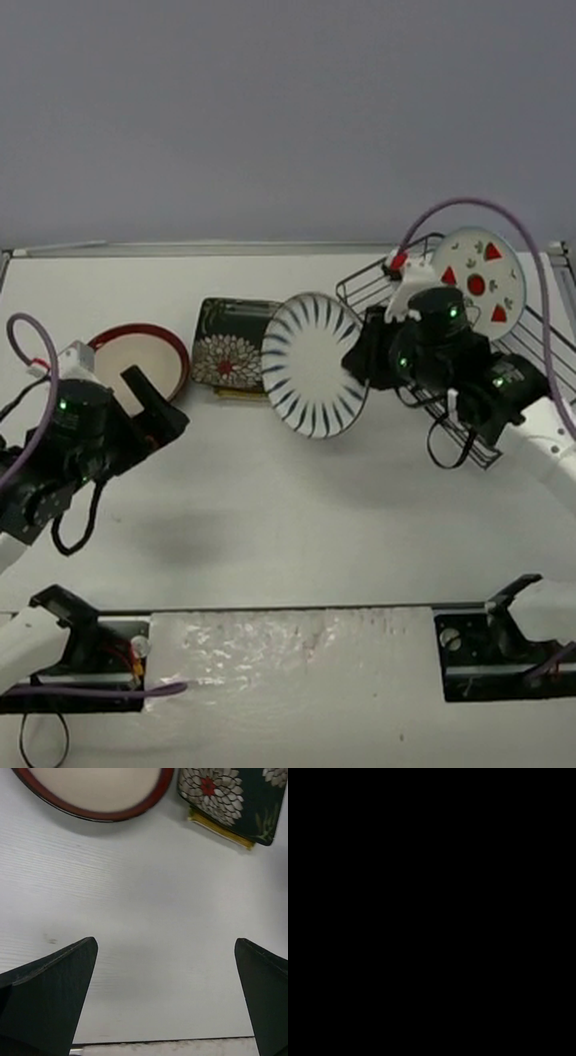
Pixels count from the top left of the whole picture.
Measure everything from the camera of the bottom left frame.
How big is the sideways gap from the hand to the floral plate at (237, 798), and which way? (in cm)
10.3 centimetres to the right
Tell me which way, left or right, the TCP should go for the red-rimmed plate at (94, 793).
left
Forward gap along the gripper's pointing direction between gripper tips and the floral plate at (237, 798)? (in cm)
29.5 centimetres
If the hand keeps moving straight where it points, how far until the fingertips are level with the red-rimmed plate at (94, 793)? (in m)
0.240 metres
